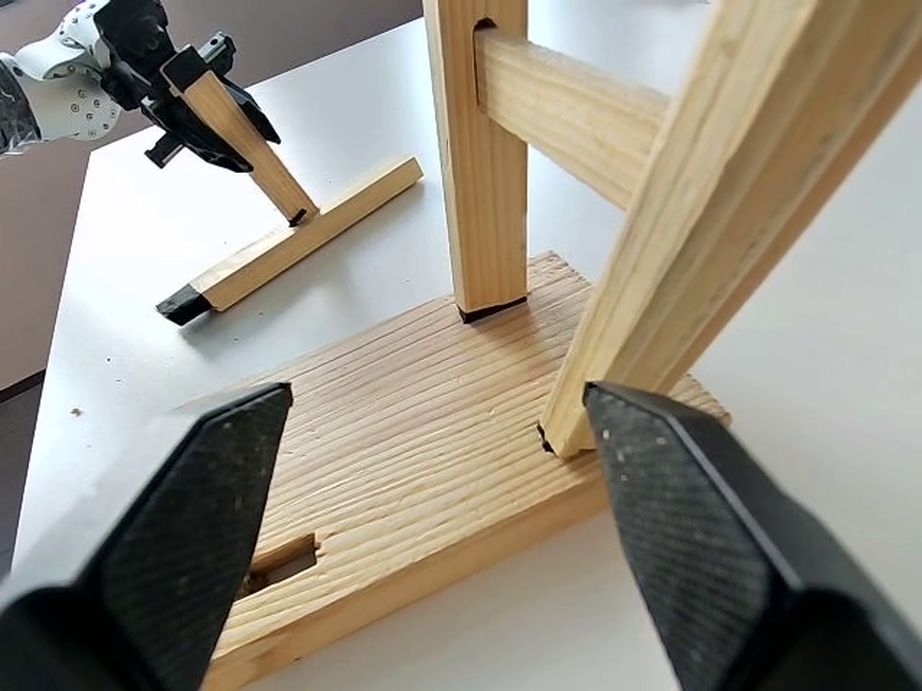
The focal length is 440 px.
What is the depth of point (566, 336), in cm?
20.8
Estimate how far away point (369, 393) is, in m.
0.211
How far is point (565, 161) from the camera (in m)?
0.129
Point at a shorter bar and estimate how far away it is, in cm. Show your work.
Position in the image: (245, 272)
Edges: (170, 319), (417, 162)
Span in the image = sqrt((417 - 170)^2 + (319 - 162)^2) = 293 px
Actual span ≈ 22.6 cm
Distance from the camera = focal length * actual span / span in the image = 440 * 22.6 / 293 = 33.9 cm
